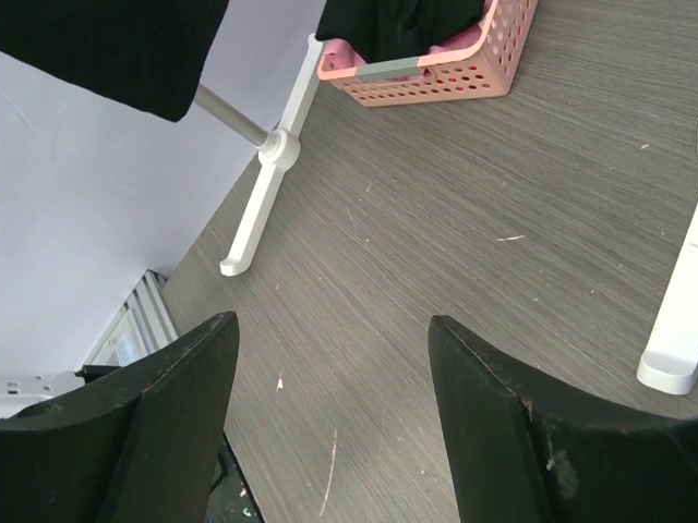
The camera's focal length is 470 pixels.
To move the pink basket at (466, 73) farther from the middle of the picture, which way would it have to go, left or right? right
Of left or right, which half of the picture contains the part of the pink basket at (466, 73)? right
